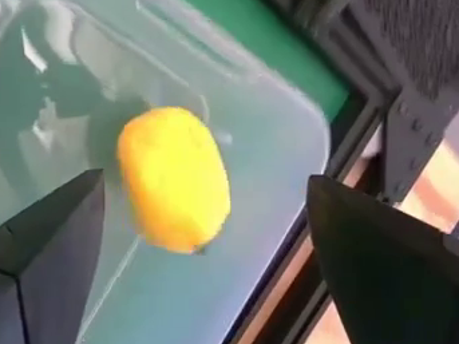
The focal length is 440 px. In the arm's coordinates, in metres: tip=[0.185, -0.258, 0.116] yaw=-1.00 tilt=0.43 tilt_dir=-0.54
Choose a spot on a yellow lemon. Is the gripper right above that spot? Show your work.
Yellow lemon: at (171, 163)
Going straight down, the gripper lands at: (101, 111)
Error right in the picture ≈ 0.018 m
Error up in the picture ≈ -0.015 m
Picture right, in the arm's axes = (cos(yaw), sin(yaw)) = (cos(-1.00), sin(-1.00)) = (0.540, -0.841)
Picture up, in the arm's axes = (-sin(yaw), cos(yaw)) = (0.841, 0.540)
Move = error right × picture right + error up × picture up = 0.018 × (0.540, -0.841) + (-0.015) × (0.841, 0.540) = (-0.003, -0.023) m
New position = tip + move = (0.185, -0.258) + (-0.003, -0.023) = (0.182, -0.281) m
Length of the move = √((-0.003)² + (-0.023)²) = 0.023 m
Lined up (within 0.02 m)? 0.023 ≥ 0.02, so no
